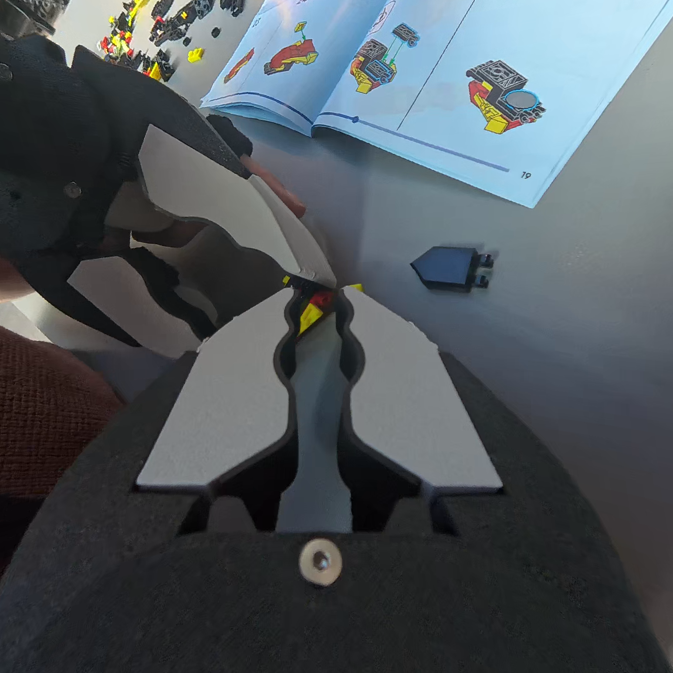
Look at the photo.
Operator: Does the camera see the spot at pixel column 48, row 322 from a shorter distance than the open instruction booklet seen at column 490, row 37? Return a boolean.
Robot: False
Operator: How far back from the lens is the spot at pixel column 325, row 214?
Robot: 18 centimeters.
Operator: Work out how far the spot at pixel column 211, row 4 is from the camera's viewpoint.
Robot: 30 centimeters.
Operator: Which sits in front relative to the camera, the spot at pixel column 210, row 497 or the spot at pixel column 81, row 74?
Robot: The spot at pixel column 210, row 497.
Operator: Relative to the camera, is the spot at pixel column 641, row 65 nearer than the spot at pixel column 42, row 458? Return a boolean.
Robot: True
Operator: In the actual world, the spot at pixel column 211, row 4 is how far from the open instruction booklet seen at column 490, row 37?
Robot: 30 centimeters.
